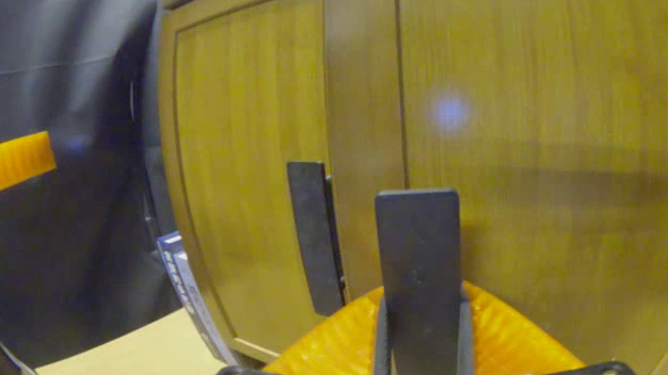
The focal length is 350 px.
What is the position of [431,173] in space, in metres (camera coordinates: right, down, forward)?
(0.043, -0.007, 0.146)

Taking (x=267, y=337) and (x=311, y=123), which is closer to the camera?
(x=311, y=123)

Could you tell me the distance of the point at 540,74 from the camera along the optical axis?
116mm

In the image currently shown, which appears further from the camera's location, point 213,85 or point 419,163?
point 213,85

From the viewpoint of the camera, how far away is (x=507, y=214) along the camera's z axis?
13.9cm

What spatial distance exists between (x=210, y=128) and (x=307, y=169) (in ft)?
0.478

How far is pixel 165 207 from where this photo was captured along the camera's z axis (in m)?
0.768

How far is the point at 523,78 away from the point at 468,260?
0.099 meters

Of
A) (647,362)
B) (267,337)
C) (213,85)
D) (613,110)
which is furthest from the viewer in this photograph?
(267,337)

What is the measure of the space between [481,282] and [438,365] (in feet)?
0.180

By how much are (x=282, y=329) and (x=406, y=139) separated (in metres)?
0.323

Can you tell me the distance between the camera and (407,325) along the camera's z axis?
0.124 metres

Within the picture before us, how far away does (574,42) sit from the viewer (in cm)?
10.6

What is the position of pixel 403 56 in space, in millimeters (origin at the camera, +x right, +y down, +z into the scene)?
(28, -63, 135)

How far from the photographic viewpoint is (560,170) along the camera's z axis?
12.6 centimetres

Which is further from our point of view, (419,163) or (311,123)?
(311,123)

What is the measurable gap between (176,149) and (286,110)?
0.167m

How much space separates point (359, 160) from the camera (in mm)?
155

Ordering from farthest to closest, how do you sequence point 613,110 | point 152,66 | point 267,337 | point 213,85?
point 152,66, point 267,337, point 213,85, point 613,110

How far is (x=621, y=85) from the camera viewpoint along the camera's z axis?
10.3cm

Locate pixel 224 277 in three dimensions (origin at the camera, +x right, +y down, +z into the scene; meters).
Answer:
(-0.135, 0.122, 0.387)

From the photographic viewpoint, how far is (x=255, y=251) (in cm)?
34.0

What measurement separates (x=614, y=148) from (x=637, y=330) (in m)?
0.142
